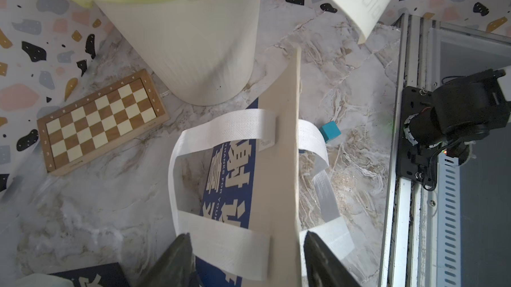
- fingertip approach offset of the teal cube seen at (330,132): 276 millimetres
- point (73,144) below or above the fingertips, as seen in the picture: above
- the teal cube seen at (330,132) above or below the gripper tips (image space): above
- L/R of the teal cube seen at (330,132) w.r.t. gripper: right
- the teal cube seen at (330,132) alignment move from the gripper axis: right 162 millimetres / down 78 millimetres
